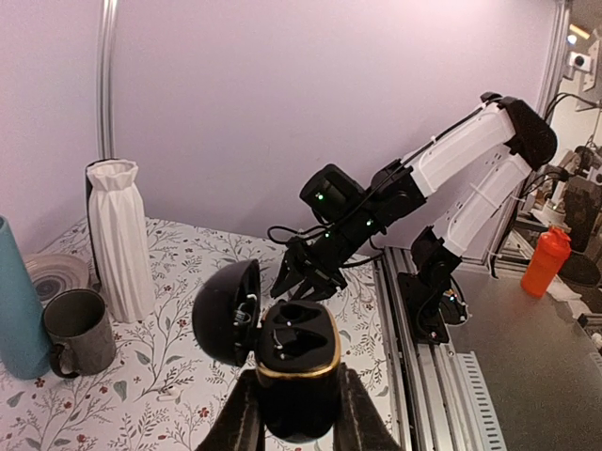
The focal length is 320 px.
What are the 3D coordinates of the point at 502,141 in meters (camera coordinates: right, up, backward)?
(0.298, 0.116, -0.392)

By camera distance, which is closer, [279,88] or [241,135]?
[279,88]

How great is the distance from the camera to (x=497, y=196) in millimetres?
435

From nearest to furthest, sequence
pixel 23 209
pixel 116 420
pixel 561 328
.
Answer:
pixel 116 420 → pixel 23 209 → pixel 561 328

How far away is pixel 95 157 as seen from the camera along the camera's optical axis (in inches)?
27.33

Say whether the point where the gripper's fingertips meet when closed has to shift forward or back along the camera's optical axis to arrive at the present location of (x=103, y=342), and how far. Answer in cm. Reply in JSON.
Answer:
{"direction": "forward", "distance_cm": 24.5}

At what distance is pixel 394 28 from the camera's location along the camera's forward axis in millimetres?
546

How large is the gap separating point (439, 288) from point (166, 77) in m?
0.711

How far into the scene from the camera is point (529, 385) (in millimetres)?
396

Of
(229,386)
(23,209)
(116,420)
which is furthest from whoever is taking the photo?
(23,209)

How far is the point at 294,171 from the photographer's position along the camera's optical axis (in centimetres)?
70.8

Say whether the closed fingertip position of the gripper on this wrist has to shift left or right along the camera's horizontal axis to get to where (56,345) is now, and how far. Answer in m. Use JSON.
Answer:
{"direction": "left", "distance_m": 0.284}

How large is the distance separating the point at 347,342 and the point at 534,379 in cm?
35.4

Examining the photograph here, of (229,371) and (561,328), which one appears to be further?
(561,328)

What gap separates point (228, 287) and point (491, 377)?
0.532m

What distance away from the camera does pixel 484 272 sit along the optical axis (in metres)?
0.714

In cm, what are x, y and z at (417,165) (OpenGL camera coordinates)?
(16.7, 7.7, -42.3)

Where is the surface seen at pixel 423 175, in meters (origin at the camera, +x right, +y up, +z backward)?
(0.177, 0.064, -0.424)

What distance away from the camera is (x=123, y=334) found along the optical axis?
41.6 cm

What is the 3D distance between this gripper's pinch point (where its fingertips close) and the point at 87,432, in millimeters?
362

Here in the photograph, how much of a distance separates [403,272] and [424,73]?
1.388 feet

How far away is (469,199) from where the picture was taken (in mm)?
461

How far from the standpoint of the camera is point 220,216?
0.778 m

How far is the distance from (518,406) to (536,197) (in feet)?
3.478

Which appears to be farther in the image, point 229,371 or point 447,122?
point 447,122

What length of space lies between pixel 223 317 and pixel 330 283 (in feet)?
1.399

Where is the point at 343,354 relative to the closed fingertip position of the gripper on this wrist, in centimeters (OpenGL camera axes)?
(6.9, -15.1, -36.0)
